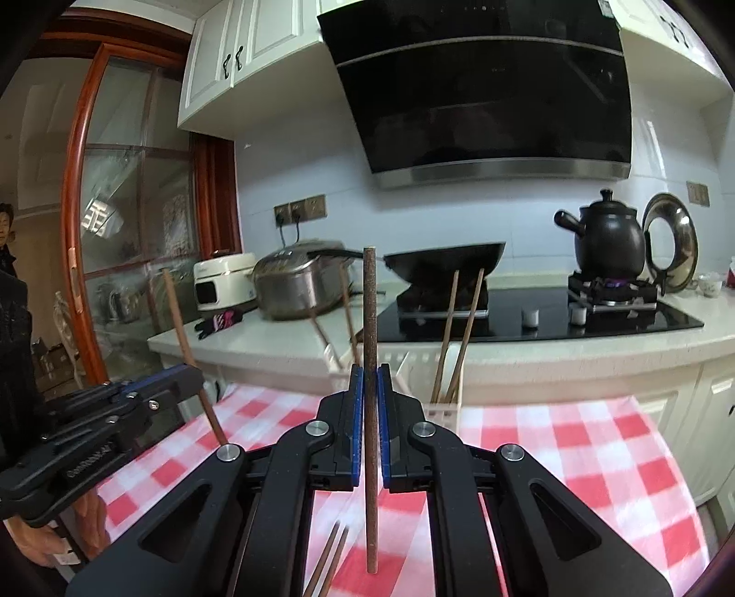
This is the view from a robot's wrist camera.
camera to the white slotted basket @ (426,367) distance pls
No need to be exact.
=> 353 mm
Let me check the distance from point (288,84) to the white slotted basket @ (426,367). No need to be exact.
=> 1024 mm
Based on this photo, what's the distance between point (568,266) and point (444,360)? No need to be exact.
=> 783 mm
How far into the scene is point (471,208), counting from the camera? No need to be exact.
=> 878 mm
